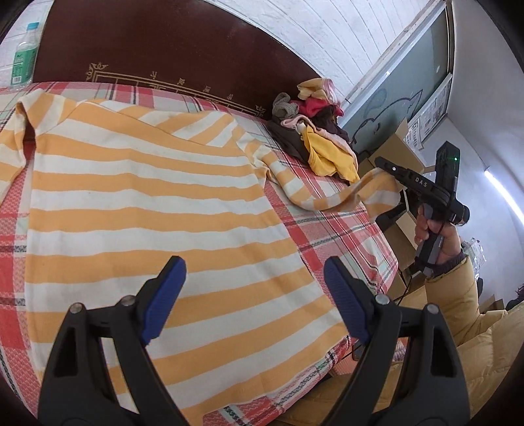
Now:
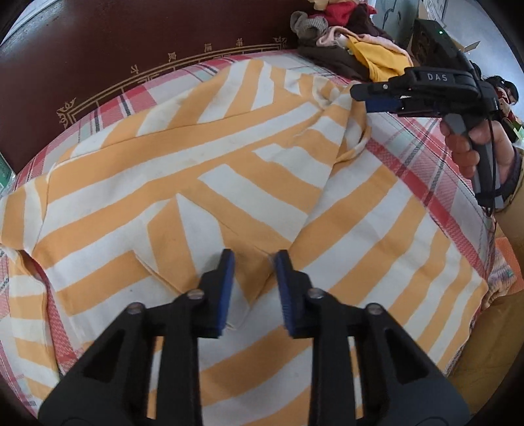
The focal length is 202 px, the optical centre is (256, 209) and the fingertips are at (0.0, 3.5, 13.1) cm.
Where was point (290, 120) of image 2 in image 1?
[227, 162]
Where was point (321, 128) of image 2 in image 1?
[245, 176]
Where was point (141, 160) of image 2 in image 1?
[132, 134]
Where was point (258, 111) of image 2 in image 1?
[209, 147]
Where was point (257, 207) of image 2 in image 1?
[177, 197]
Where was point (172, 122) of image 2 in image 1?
[160, 124]
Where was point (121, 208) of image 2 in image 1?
[107, 152]
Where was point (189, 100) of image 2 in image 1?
[175, 118]
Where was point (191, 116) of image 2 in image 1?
[171, 128]
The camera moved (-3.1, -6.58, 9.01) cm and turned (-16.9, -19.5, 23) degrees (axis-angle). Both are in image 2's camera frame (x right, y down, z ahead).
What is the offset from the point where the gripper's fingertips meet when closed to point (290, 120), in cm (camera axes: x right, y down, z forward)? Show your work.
Same point in image 1: (227, 162)
Lens distortion: too large to triangulate
Estimated depth ~ 20.7 cm
Right of the camera ~ 3.9 cm
Down from the camera ~ -9.9 cm
From the fingertips = (right, down, depth) - fingertips = (3.9, -9.9, 20.7) - (0.0, 3.5, 13.1) = (3.9, -13.4, 7.6) cm
Between the fingers? no
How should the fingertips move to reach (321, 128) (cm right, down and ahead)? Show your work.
Same point in image 1: (245, 176)
Lens distortion: too large to triangulate
Estimated depth ~ 18.9 cm
Right of the camera ~ 6.7 cm
Down from the camera ~ -8.4 cm
From the fingertips = (right, down, depth) - fingertips = (6.7, -8.4, 18.9) - (0.0, 3.5, 13.1) = (6.7, -11.9, 5.8) cm
Between the fingers? no
